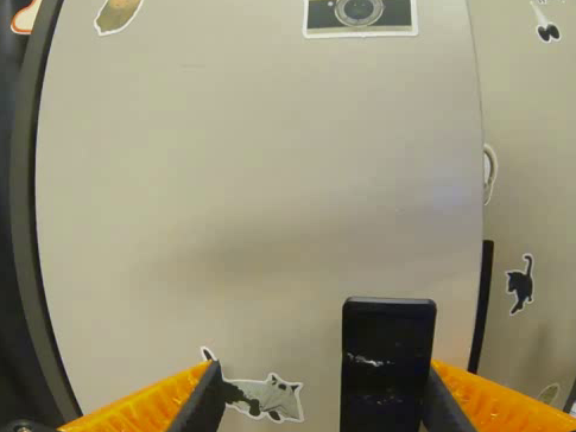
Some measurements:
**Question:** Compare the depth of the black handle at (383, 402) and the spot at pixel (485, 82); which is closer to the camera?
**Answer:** The black handle at (383, 402).

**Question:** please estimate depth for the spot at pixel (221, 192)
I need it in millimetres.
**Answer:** 153 millimetres.

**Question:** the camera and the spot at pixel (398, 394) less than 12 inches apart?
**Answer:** Yes.

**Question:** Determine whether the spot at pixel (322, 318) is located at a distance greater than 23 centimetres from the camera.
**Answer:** No.

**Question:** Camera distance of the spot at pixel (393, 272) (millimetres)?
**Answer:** 141 millimetres.

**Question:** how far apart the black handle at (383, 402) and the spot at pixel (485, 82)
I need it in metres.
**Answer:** 0.255 metres.

